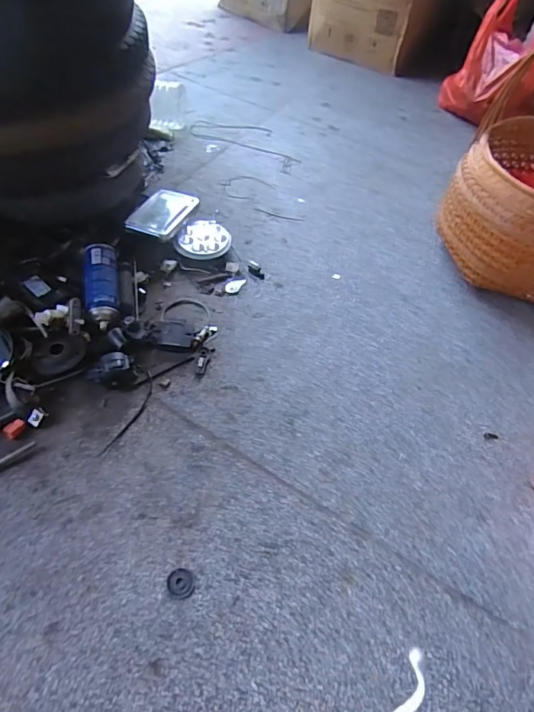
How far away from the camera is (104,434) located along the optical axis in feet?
2.62

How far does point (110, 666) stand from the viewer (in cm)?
61.0

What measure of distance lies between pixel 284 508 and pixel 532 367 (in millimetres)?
618

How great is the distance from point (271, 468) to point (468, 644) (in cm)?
38.4

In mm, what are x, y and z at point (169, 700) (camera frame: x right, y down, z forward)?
(-128, 455, 596)

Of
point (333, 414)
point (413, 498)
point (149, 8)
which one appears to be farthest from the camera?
point (149, 8)

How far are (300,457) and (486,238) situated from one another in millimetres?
611

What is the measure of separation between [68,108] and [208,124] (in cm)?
56.5

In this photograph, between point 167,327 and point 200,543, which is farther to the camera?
point 167,327

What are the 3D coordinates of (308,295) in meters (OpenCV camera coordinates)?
(0.095, -0.139, 1.038)

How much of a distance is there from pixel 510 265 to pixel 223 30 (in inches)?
65.12

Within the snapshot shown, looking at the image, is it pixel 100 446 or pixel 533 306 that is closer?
pixel 100 446

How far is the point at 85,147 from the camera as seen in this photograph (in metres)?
1.00

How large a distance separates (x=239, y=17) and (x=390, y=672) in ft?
7.72

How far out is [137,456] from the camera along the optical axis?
30.74 inches

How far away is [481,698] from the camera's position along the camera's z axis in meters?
0.62

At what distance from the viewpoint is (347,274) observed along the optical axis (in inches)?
42.75

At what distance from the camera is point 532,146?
1.10 m

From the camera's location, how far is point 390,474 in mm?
796

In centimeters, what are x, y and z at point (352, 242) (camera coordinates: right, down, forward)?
(21.9, -29.1, 115.4)

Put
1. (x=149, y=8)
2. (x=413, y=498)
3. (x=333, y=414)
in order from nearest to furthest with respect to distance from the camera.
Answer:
(x=413, y=498)
(x=333, y=414)
(x=149, y=8)

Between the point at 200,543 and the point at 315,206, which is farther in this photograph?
the point at 315,206

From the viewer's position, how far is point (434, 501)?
2.535 ft
